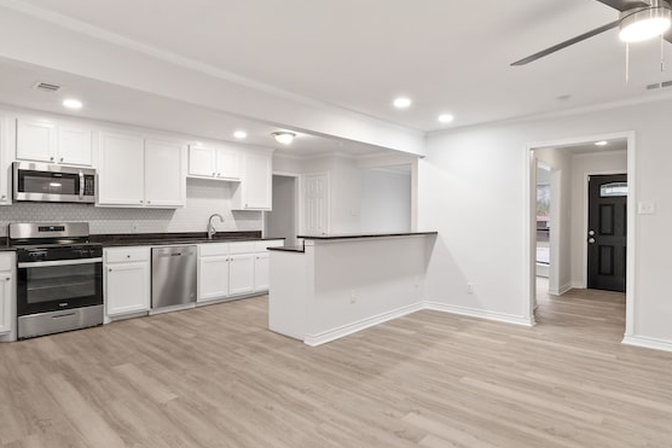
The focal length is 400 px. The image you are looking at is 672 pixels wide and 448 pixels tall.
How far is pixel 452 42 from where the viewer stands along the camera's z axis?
270cm

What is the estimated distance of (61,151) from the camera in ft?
15.1

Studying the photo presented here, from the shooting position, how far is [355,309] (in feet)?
14.7

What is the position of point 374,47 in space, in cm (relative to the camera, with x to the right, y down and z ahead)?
(27, -126, 280)

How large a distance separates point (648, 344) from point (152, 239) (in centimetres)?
600

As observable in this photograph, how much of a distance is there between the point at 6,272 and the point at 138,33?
9.82ft

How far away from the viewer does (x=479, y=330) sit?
448 centimetres

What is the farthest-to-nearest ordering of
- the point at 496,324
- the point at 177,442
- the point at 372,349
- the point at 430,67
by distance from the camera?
1. the point at 496,324
2. the point at 372,349
3. the point at 430,67
4. the point at 177,442

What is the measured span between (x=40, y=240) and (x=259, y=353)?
118 inches

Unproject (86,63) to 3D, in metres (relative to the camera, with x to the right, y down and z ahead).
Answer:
(-1.60, -1.03, 2.55)

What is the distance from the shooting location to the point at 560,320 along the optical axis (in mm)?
4902

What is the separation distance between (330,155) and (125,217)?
3491 mm

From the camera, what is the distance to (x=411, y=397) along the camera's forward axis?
282 centimetres

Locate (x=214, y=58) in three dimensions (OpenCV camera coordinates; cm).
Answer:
(-92, -126, 299)

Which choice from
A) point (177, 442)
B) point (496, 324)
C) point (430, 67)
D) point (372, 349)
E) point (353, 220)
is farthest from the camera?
point (353, 220)

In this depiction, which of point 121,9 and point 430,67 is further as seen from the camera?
point 430,67

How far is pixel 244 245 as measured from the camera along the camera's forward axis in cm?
604

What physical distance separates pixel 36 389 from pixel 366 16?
11.4 ft

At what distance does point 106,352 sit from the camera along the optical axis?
378 centimetres

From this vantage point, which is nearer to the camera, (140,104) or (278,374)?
(278,374)

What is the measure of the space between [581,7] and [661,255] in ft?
9.34

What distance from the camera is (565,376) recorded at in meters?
3.19

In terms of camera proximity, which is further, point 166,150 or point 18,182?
point 166,150
